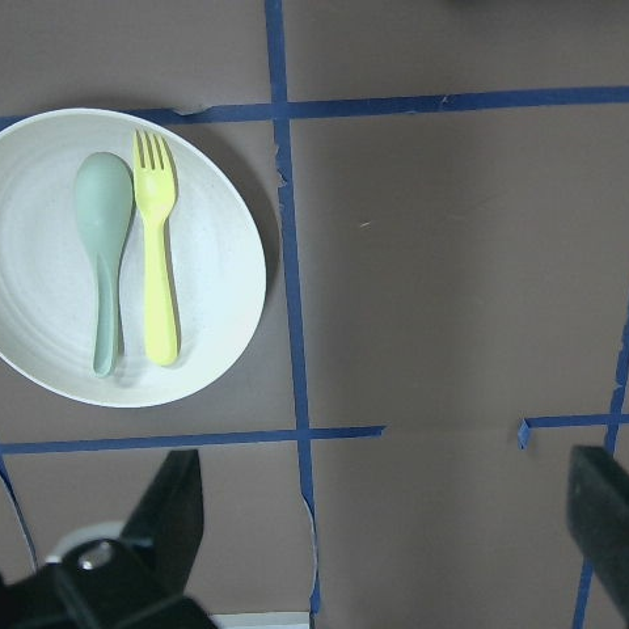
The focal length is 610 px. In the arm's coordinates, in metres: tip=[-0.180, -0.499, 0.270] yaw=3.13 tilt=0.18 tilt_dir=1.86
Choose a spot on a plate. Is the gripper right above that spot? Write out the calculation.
Plate: at (19, 267)
Where the gripper would land: (343, 225)
Offset right in the image ≈ -0.217 m
Offset up in the image ≈ -0.024 m
Image right, in the arm's axes = (cos(yaw), sin(yaw)) = (cos(3.13), sin(3.13)) = (-1.000, 0.012)
Image up, in the arm's axes = (-sin(yaw), cos(yaw)) = (-0.012, -1.000)
Move = offset right × image right + offset up × image up = -0.217 × (-1.000, 0.012) + (-0.024) × (-0.012, -1.000) = (0.217, 0.021) m
New position = tip + move = (-0.180, -0.499) + (0.217, 0.021) = (0.037, -0.478) m
Distance to move = √(0.217² + 0.021²) = 0.218 m
Lined up (within 0.02 m)? 0.218 ≥ 0.02, so no
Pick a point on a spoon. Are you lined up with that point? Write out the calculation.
Spoon: at (102, 180)
Where the gripper would land: (343, 225)
Offset right in the image ≈ -0.149 m
Offset up in the image ≈ 0.034 m
Image right, in the arm's axes = (cos(yaw), sin(yaw)) = (cos(3.13), sin(3.13)) = (-1.000, 0.012)
Image up, in the arm's axes = (-sin(yaw), cos(yaw)) = (-0.012, -1.000)
Move = offset right × image right + offset up × image up = -0.149 × (-1.000, 0.012) + 0.034 × (-0.012, -1.000) = (0.149, -0.036) m
New position = tip + move = (-0.180, -0.499) + (0.149, -0.036) = (-0.031, -0.535) m
Distance to move = √(0.149² + (-0.036)²) = 0.153 m
Lined up (within 0.02 m)? 0.153 ≥ 0.02, so no
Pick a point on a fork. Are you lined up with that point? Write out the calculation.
Fork: at (155, 193)
Where the gripper would land: (343, 225)
Offset right in the image ≈ -0.115 m
Offset up in the image ≈ 0.027 m
Image right, in the arm's axes = (cos(yaw), sin(yaw)) = (cos(3.13), sin(3.13)) = (-1.000, 0.012)
Image up, in the arm's axes = (-sin(yaw), cos(yaw)) = (-0.012, -1.000)
Move = offset right × image right + offset up × image up = -0.115 × (-1.000, 0.012) + 0.027 × (-0.012, -1.000) = (0.115, -0.028) m
New position = tip + move = (-0.180, -0.499) + (0.115, -0.028) = (-0.065, -0.527) m
Distance to move = √(0.115² + (-0.028)²) = 0.118 m
Lined up (within 0.02 m)? 0.118 ≥ 0.02, so no
